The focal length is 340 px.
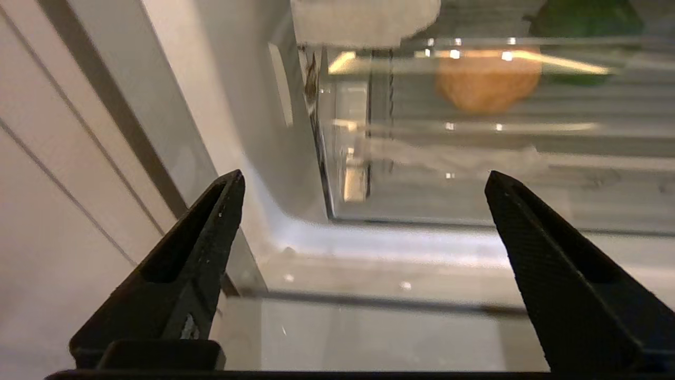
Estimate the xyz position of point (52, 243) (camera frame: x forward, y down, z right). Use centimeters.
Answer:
(29.8, 4.7, -25.4)

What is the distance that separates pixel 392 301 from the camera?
243mm

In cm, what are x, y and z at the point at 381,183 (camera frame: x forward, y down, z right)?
(22.9, -0.5, 2.8)

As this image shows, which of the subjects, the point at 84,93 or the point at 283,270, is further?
the point at 283,270

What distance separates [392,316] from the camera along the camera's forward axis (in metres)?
0.236

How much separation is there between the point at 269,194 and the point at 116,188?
0.115 meters

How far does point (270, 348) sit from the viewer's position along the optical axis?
22.5 centimetres

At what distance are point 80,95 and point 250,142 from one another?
0.096 m

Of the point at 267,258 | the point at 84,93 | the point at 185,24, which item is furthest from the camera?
the point at 267,258

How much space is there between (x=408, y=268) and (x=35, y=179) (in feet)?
0.877

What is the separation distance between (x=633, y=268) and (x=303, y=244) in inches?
8.13

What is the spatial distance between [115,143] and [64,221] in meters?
0.120

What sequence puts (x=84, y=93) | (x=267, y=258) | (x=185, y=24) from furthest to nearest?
(x=267, y=258) > (x=84, y=93) > (x=185, y=24)

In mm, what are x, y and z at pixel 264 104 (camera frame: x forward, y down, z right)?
(172, -43, -38)

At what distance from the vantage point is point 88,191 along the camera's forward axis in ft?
0.789

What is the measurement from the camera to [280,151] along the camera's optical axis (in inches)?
7.63

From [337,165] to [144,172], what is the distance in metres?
0.127

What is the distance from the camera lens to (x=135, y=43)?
0.436 ft

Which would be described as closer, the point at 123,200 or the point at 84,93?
the point at 84,93

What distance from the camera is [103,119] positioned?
193 mm

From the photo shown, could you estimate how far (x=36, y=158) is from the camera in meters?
0.220

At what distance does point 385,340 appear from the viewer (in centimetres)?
22.5
